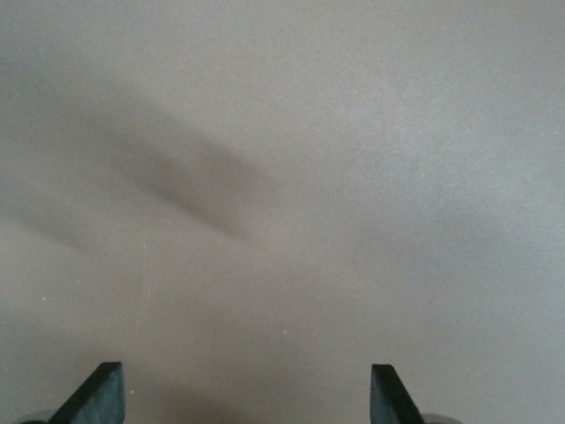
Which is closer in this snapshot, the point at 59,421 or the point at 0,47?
the point at 59,421

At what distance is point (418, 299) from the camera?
267 mm

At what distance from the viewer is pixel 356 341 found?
0.275 metres

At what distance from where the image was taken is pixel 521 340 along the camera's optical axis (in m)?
0.288

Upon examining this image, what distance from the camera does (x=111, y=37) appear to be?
0.197 metres

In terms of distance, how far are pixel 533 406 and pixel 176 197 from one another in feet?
0.991

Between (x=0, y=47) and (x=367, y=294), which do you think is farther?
(x=367, y=294)

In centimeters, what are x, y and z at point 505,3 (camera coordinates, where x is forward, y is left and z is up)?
(21.0, -10.9, 10.1)

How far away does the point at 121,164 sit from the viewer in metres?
0.218

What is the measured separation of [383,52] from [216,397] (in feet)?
0.772

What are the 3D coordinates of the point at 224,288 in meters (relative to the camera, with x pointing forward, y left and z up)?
(0.251, 0.035, -0.046)

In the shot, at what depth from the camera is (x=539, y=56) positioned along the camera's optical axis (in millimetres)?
220

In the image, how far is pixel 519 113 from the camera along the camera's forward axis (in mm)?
231

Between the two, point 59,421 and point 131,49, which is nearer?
point 59,421

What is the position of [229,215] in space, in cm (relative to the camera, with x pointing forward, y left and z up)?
(23.4, 3.0, -0.2)

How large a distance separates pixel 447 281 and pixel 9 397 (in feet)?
0.955

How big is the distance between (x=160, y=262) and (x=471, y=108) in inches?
7.49

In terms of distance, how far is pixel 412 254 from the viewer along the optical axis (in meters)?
0.255

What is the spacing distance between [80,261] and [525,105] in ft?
0.850

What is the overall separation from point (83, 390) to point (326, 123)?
16.3 cm

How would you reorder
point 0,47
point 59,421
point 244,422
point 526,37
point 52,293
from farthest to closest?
1. point 244,422
2. point 52,293
3. point 526,37
4. point 0,47
5. point 59,421

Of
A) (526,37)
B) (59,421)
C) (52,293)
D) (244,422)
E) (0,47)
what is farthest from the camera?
(244,422)

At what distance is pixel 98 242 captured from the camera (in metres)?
0.232
